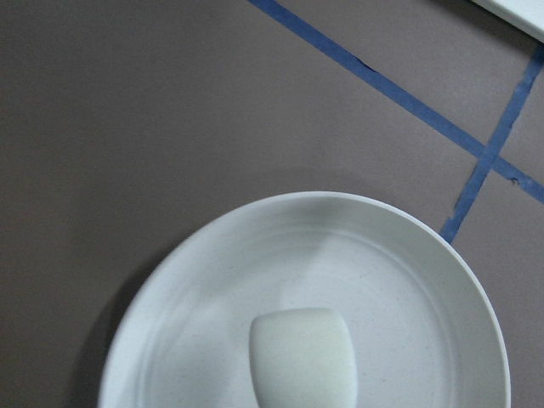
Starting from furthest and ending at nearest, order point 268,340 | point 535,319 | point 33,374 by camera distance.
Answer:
point 535,319, point 33,374, point 268,340

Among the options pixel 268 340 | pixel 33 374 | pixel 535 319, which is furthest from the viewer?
pixel 535 319

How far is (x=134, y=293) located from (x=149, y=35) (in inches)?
5.57

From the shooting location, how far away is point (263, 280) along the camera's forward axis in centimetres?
21.1

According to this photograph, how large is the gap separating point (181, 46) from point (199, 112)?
0.039 metres

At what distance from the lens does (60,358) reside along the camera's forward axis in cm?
19.8

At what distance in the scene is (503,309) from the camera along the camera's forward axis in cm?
23.7

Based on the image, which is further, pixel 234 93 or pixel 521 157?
pixel 521 157

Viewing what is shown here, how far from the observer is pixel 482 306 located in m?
0.210

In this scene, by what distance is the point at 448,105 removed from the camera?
245 mm

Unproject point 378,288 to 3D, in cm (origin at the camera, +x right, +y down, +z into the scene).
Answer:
(5.9, 4.6, 22.1)

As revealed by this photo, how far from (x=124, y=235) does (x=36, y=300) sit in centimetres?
5.3

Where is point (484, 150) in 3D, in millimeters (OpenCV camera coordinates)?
(132, -35, 246)

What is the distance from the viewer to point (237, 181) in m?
0.220

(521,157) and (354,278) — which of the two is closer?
(354,278)

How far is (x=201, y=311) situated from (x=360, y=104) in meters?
0.149

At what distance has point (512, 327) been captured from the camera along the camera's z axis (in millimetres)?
237

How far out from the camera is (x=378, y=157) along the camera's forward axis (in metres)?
0.234

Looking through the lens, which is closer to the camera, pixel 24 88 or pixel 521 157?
pixel 24 88

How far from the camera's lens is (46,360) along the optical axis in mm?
196

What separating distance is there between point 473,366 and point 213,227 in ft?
0.519

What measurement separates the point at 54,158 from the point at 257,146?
10.7 cm

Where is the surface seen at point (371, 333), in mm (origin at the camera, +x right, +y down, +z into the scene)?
(55, 70, 218)
